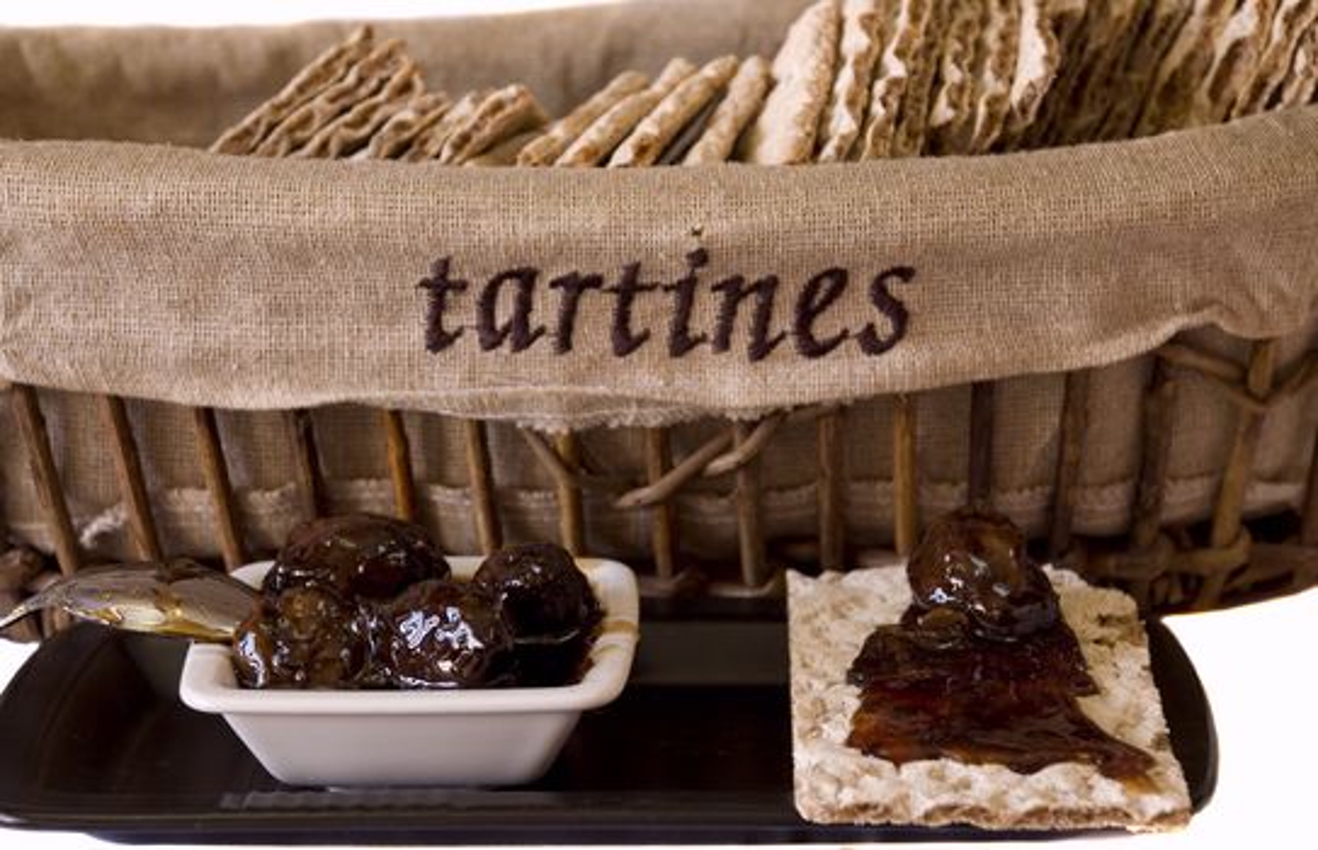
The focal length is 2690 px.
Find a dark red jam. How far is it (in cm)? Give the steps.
Location: (981, 664)
Edges: (909, 567), (1129, 783)
Apparent span = √((1129 - 909)² + (783 - 567)²) = 308 px
Real span ≈ 5.7 cm
Distance = focal length · real span / apparent span = 2690 · 5.7 / 308 = 49.8 cm
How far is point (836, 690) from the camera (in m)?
0.502
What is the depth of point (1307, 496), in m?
0.569
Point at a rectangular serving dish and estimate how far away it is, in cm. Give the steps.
Location: (418, 712)
Edges: (185, 703), (622, 683)
Apparent span = √((622 - 185)² + (703 - 683)²) = 437 px
Real span ≈ 7.9 cm
Distance = focal length · real span / apparent span = 2690 · 7.9 / 437 = 48.6 cm
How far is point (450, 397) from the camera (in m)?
0.530
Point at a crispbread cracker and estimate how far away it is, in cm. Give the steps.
Location: (957, 783)
Edges: (792, 690), (1176, 758)
Apparent span = √((1176 - 792)² + (758 - 690)²) = 390 px
Real span ≈ 7.1 cm
Distance = focal length · real span / apparent span = 2690 · 7.1 / 390 = 49.0 cm
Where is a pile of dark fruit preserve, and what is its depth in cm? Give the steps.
Location: (413, 613)
Edges: (253, 613), (598, 618)
Apparent span = √((598 - 253)² + (618 - 613)²) = 345 px
Real span ≈ 6.3 cm
Distance = focal length · real span / apparent span = 2690 · 6.3 / 345 = 49.1 cm
